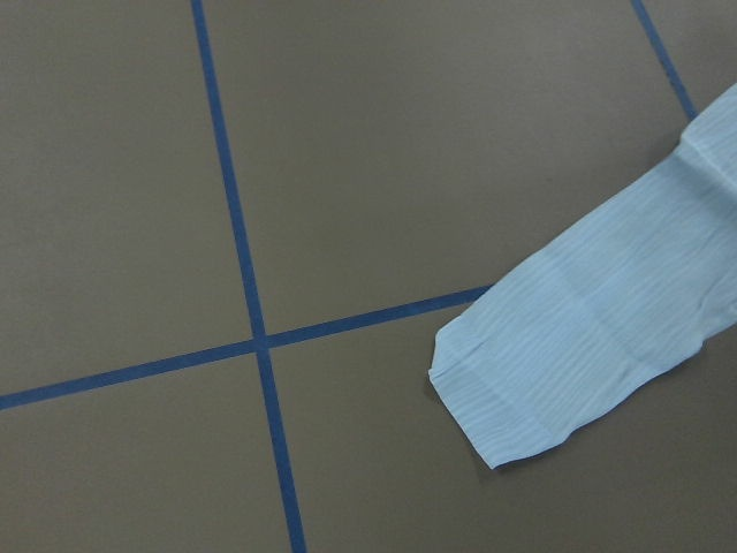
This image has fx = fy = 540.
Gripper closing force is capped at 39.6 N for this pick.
Q1. need distance the point at (654, 341) to the blue tape lines near (249, 288)
A1. About 12.1 inches.

Q2. I'd like the distance from the camera to the blue tape lines near (249, 288).
A2. About 16.4 inches.

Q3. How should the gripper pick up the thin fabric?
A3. Pinch a raised crease or edge gently and lift slowly so the fabric doesn't slip or drag.

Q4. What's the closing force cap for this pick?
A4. The closing force cap is 39.6 N.

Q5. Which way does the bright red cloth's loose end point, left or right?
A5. There's no red cloth here; the one in view is pale blue-white, and its loose end points left.

Q6. Estimate the distance from the camera to the point at (654, 341).
A6. About 15.7 inches.

Q7. Identify whichever of the point at (598, 23) and the point at (716, 536) lies farther from the camera.
A7. The point at (598, 23).

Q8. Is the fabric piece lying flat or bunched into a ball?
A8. Lying mostly flat, slightly creased

